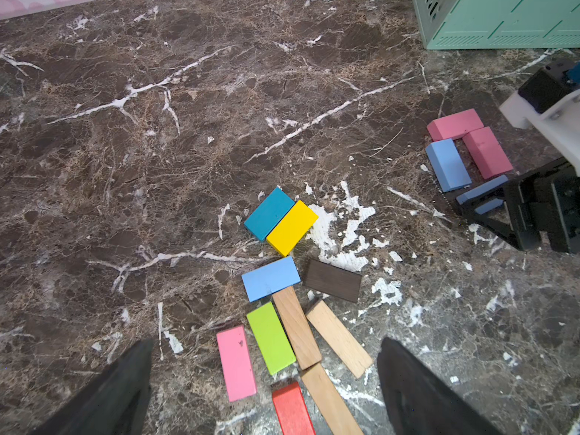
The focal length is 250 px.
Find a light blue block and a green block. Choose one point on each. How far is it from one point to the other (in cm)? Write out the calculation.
Light blue block: pixel (278, 274), depth ≈ 27.7 cm
Green block: pixel (266, 326), depth ≈ 26.2 cm
Gap in the image plane ≈ 4.9 cm
Depth gap = 27.7 − 26.2 = 1.5 cm
Straight-line distance = √(gap in the image plane² + depth gap²) = √(4.9² + 1.5²) = 5.1 cm
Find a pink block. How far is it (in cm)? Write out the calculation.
Position in the image: (239, 376)
Edge pixels: (222, 366), (249, 360)
Apparent span = √((249 − 222)² + (366 − 360)²) = 28 px
Physical span ≈ 2.8 cm
Depth = focal length × physical span / apparent span = 250 × 2.8 / 28 = 25.0 cm
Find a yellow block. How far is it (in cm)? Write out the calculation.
Position in the image: (298, 220)
Edge pixels: (274, 248), (309, 208)
Apparent span = √((309 − 274)² + (248 − 208)²) = 53 px
Physical span ≈ 6.1 cm
Depth = focal length × physical span / apparent span = 250 × 6.1 / 53 = 28.8 cm
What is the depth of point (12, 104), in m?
0.355
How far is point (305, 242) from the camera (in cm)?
30.2
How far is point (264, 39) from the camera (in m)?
0.386
